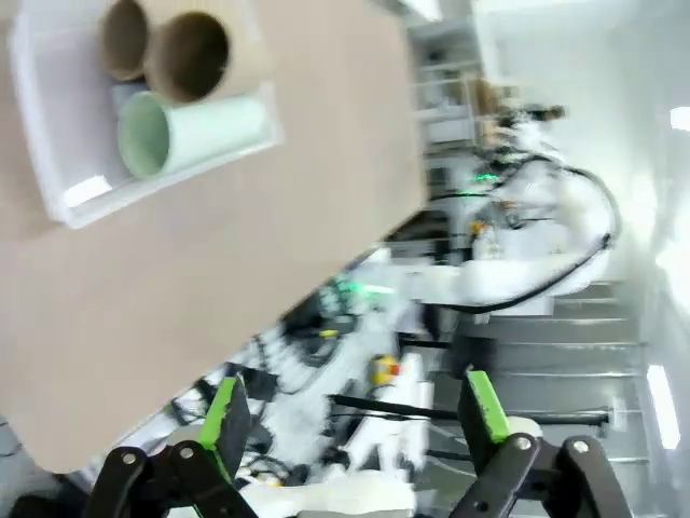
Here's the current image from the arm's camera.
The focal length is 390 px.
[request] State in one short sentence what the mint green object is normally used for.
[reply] It looks like a cup, which is normally used for holding drinks.
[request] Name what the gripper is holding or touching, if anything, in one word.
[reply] Nothing
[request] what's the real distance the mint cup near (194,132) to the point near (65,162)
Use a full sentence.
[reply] The direct distance between the mint cup near (194,132) and the point near (65,162) works out to 13.4cm.
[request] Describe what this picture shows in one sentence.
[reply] A tilted view from above a robot gripper shows a beige tabletop with a white bin holding two tan cups and a mint green one, with robotic equipment and cables blurred in the background.
